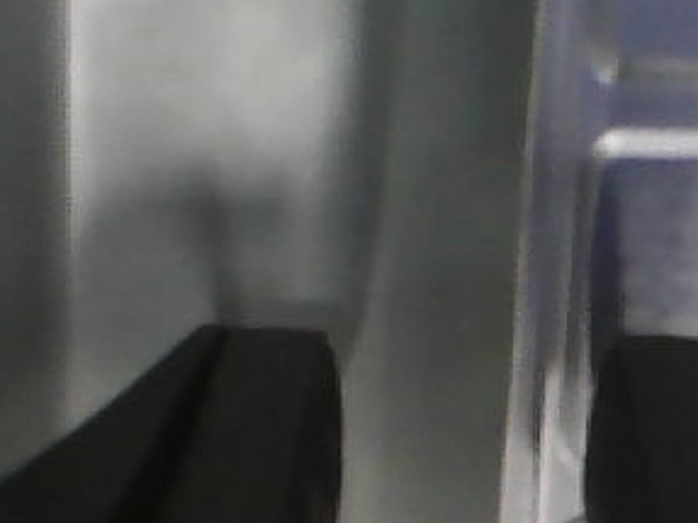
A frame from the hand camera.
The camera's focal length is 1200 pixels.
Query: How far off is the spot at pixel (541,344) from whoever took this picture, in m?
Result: About 0.13 meters
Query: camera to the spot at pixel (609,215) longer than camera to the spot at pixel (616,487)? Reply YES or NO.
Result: YES
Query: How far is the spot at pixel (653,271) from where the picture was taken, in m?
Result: About 0.13 meters
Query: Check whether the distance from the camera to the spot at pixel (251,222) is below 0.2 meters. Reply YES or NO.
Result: YES
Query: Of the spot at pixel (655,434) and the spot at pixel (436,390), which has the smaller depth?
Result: The spot at pixel (655,434)
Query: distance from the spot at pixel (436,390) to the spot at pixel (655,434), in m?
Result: About 0.04 meters
